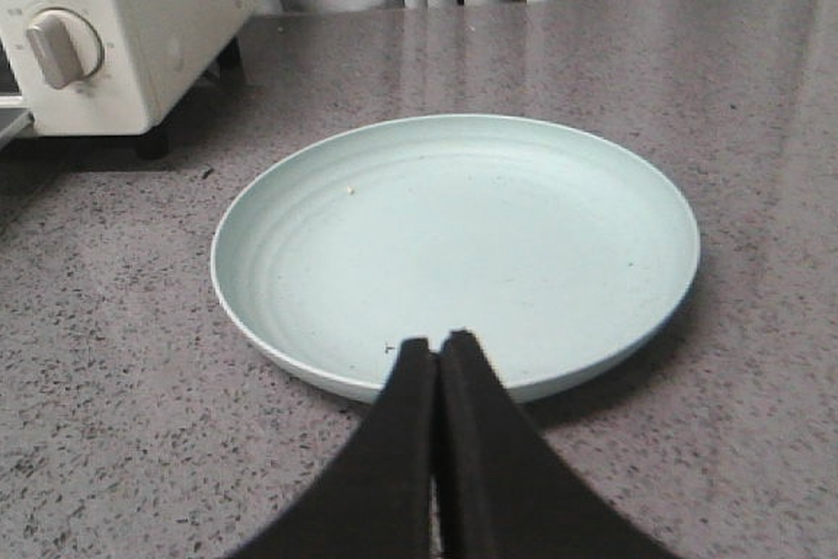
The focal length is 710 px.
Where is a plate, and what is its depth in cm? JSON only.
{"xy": [523, 232], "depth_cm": 32.9}
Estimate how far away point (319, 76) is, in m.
0.518
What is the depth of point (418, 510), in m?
0.068
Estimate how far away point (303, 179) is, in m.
0.353
